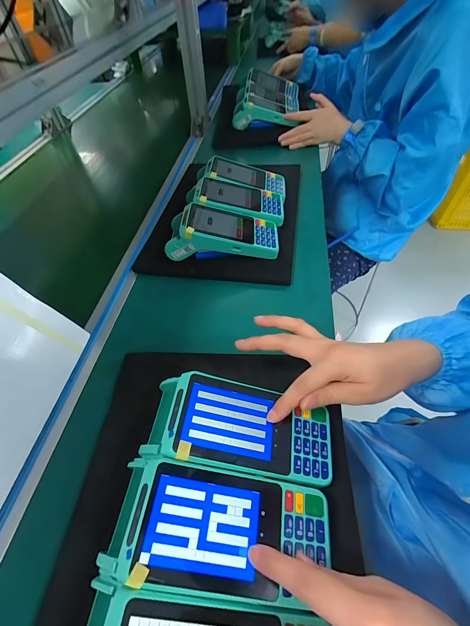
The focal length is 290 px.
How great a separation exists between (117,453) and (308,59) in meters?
0.917

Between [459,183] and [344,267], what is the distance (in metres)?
0.893

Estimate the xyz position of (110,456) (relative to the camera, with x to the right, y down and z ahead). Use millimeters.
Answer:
(-124, 143, 283)

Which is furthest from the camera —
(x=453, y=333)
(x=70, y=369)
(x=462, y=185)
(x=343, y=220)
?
(x=462, y=185)

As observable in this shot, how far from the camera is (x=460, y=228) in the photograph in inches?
56.26

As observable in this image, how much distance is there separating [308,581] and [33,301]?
1.184 ft

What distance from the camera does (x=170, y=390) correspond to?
0.911 feet

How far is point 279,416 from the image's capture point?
0.831 feet

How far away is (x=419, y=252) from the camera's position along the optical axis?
157.6 cm

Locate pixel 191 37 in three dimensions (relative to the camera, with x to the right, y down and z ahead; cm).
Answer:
(-9.2, -58.4, 60.5)

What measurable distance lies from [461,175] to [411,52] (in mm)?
966

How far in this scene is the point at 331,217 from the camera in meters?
0.803

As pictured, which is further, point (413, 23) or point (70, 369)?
point (413, 23)

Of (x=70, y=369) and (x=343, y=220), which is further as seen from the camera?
(x=343, y=220)

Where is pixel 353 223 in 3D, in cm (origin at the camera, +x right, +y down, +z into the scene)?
(32.3, -24.5, 77.9)

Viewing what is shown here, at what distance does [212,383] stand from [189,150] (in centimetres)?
60.4

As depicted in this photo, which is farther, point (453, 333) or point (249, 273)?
point (249, 273)

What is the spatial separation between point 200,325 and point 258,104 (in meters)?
0.581

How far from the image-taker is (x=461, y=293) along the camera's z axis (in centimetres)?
168.1

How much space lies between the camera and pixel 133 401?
31.1cm

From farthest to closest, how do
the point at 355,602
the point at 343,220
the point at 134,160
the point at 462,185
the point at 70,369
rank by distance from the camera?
the point at 134,160 > the point at 462,185 > the point at 343,220 > the point at 70,369 > the point at 355,602

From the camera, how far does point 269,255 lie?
1.421 feet

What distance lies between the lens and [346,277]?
807 mm
